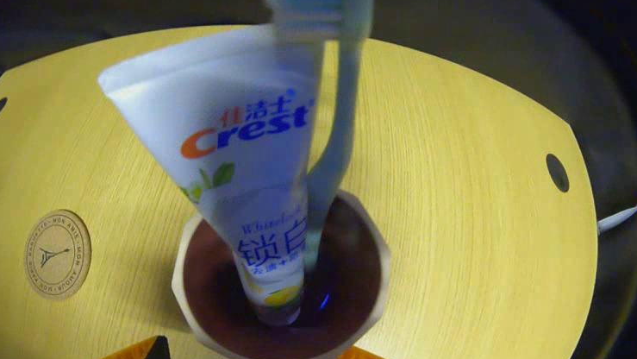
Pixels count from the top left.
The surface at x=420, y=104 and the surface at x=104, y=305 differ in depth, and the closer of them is the surface at x=104, y=305.
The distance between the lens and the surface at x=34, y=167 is 18.7 cm.
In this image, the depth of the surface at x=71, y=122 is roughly 21.9 cm.
